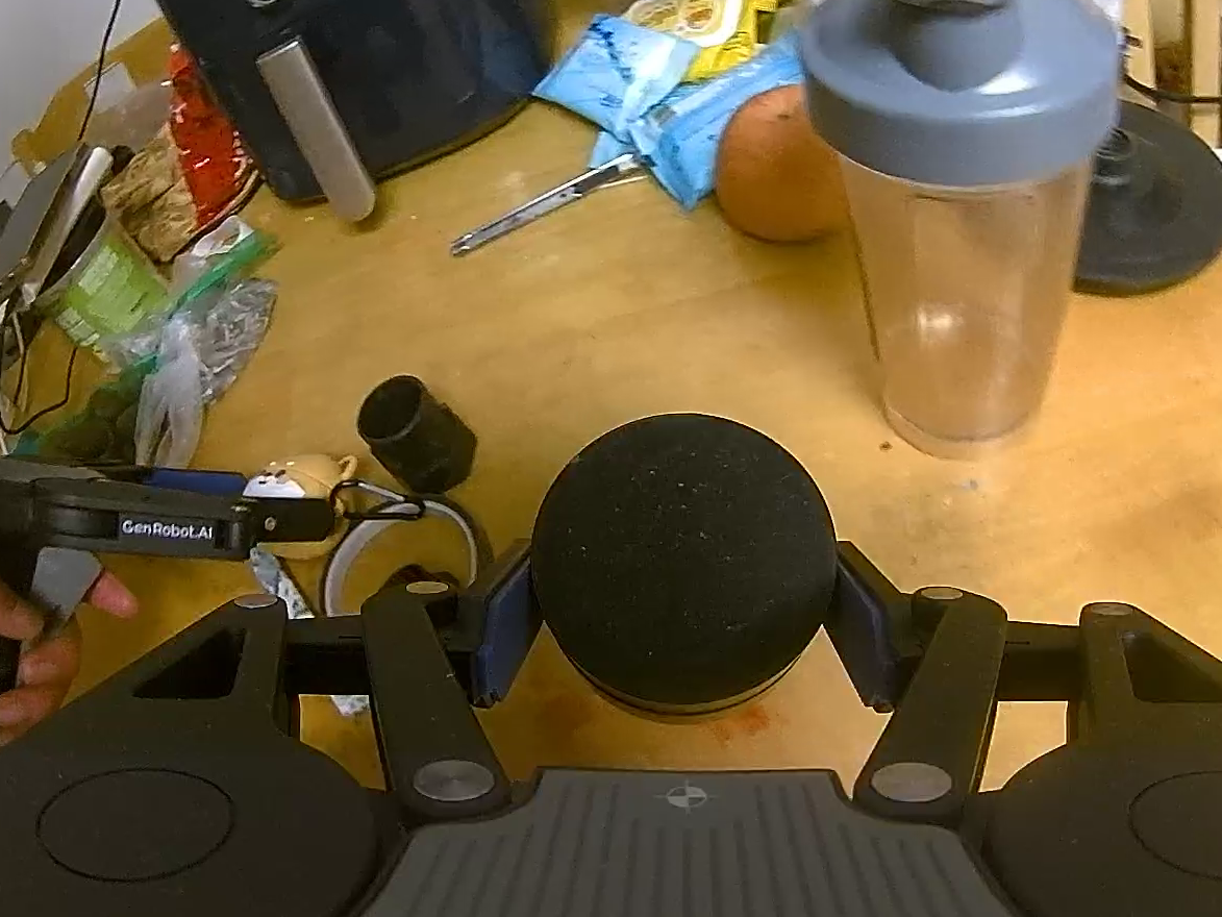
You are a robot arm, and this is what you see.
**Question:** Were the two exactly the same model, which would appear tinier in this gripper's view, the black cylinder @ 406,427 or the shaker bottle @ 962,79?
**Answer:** the black cylinder

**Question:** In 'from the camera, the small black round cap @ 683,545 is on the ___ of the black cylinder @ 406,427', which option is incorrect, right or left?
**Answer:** left

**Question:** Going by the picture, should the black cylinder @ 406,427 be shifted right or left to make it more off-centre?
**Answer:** left

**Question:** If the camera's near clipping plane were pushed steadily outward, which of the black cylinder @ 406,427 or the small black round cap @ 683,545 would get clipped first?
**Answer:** the small black round cap

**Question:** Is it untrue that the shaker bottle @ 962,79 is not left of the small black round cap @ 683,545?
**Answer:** no

